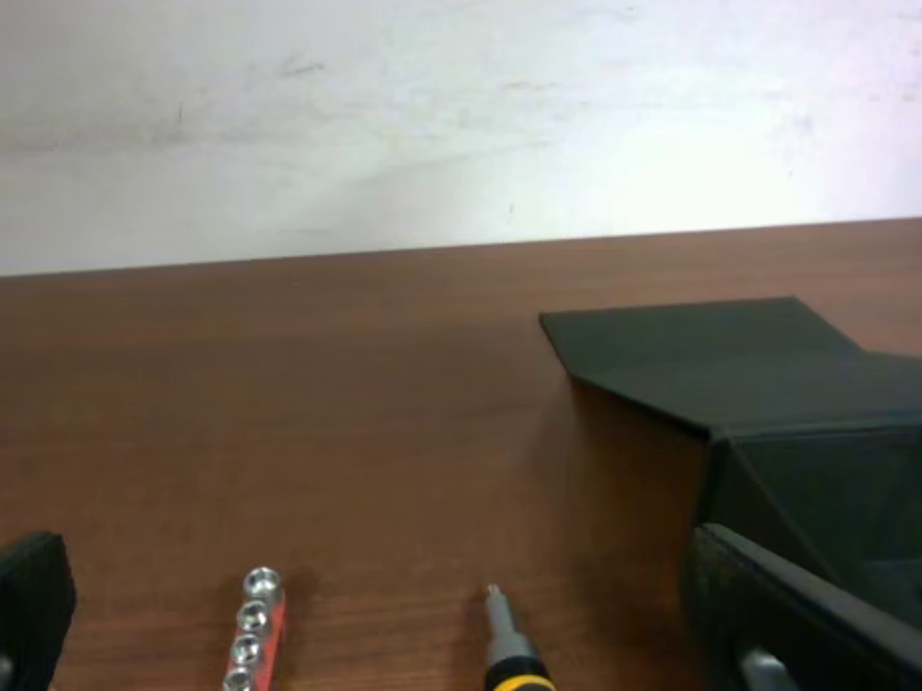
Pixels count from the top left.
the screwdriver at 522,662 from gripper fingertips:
17.3 cm
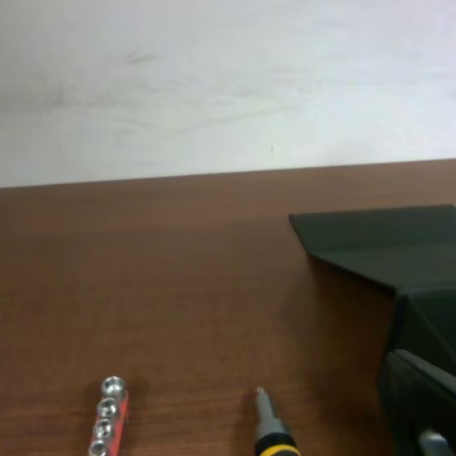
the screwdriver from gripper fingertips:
17.5 cm
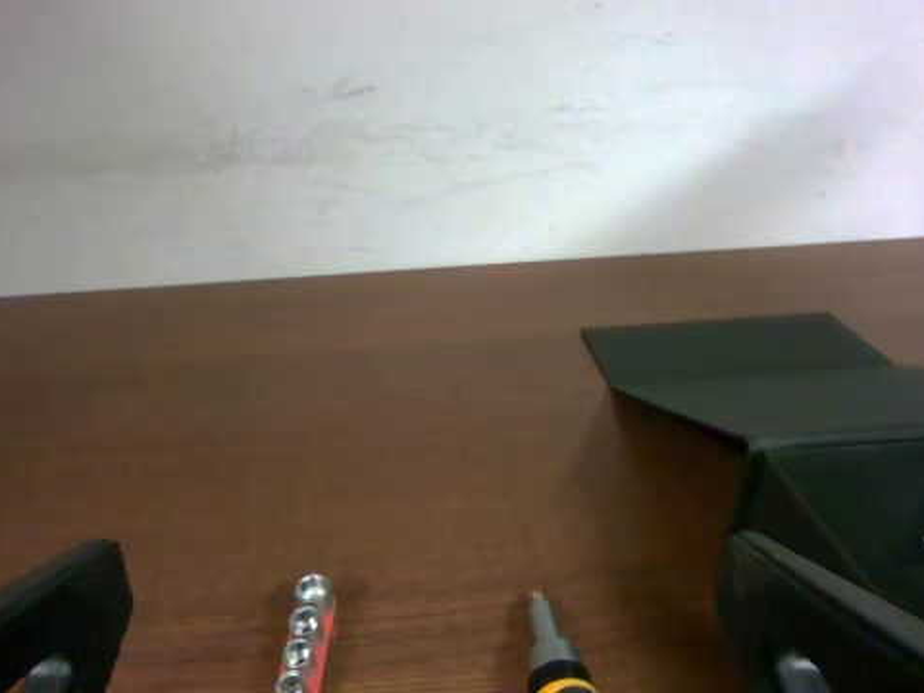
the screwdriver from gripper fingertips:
17.3 cm
